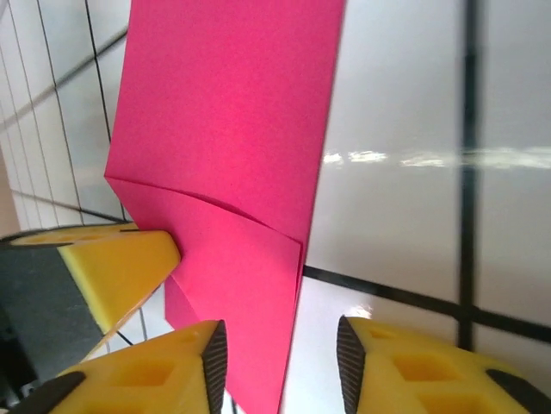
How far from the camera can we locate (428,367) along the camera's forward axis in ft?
0.234

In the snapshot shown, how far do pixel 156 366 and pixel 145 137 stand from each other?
0.117 metres

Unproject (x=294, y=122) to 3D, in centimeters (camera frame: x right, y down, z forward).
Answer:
(0.6, -2.6, 10.1)

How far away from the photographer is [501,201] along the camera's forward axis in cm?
6.7

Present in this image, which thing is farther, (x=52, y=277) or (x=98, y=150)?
(x=98, y=150)

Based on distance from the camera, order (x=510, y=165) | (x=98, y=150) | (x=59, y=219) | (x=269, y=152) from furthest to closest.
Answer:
(x=59, y=219)
(x=98, y=150)
(x=269, y=152)
(x=510, y=165)

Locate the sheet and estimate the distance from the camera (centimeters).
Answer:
(225,129), 12.4 centimeters

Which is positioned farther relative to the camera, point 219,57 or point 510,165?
point 219,57

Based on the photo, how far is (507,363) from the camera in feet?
0.236

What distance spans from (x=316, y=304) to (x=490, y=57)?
0.261 ft

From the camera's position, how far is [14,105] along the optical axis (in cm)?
40.9

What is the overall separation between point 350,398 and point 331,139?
0.221ft

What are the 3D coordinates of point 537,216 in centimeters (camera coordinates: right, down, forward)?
(4.9, 0.1, 6.3)

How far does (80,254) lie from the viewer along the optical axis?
0.388 ft

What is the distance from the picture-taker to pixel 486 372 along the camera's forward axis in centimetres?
6.2

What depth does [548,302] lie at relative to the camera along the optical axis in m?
0.065

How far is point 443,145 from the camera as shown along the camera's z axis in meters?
0.072
